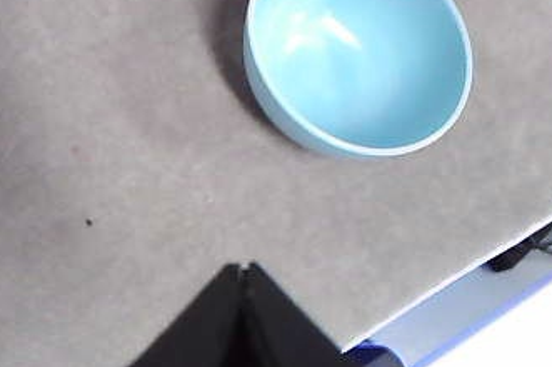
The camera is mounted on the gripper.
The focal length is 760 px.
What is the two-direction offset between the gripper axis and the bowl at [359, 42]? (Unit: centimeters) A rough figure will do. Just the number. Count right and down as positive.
7, 3
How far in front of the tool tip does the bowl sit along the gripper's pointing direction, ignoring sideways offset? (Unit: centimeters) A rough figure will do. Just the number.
31
